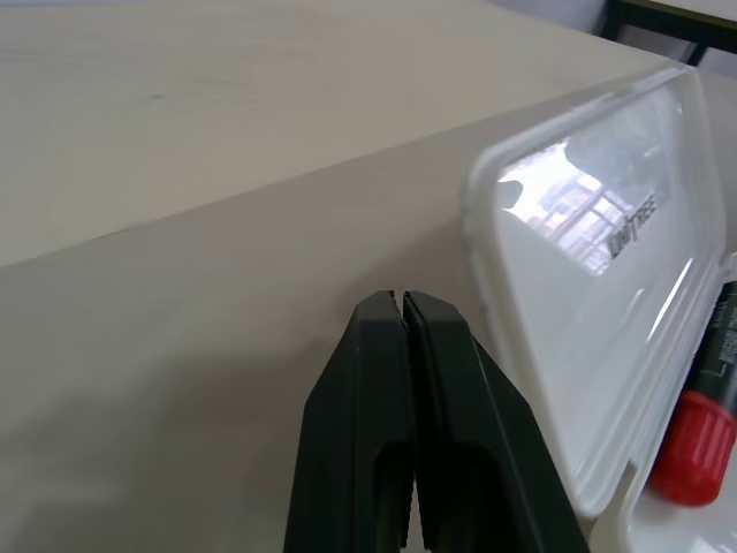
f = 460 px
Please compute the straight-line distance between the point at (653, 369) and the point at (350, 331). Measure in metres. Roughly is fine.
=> 0.11
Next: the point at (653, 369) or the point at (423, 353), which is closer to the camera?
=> point at (423, 353)
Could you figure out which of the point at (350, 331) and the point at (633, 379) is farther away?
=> point at (633, 379)
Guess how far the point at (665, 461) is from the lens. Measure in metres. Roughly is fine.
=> 0.12
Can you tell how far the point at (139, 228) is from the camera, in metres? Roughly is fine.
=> 0.17
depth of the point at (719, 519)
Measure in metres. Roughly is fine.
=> 0.12
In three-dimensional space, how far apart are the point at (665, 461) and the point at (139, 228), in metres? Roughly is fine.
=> 0.19
